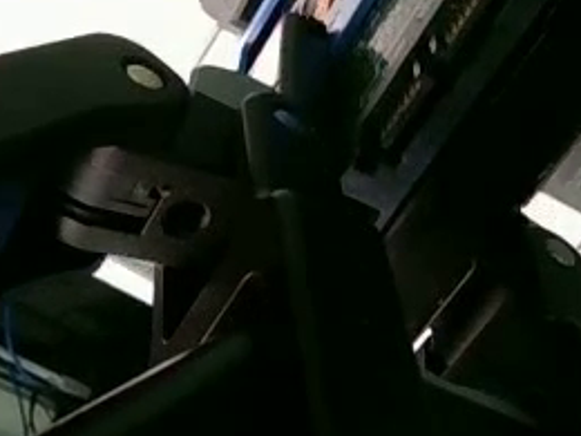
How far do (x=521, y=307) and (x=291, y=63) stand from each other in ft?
0.205

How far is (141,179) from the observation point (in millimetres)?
108

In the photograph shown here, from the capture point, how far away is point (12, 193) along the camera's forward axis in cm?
10.0

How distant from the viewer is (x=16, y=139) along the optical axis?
0.306 feet

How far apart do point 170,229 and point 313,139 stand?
23mm

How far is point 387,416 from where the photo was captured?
0.077 meters

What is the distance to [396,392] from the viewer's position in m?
0.081

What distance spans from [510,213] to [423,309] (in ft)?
0.066

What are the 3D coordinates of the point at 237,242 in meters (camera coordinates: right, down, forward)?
(-0.006, 0.003, 0.104)

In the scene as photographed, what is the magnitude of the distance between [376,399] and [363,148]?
0.194ft

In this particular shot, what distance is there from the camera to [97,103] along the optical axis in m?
0.103

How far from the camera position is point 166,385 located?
0.257 ft

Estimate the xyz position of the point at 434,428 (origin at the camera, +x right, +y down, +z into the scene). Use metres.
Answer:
(0.013, 0.019, 0.082)

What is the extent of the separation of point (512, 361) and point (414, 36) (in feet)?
0.155

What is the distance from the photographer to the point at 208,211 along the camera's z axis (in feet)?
0.373

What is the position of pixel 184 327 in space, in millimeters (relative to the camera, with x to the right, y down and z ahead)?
(-13, 13, 110)

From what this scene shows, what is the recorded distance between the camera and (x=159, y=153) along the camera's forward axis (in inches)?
4.29
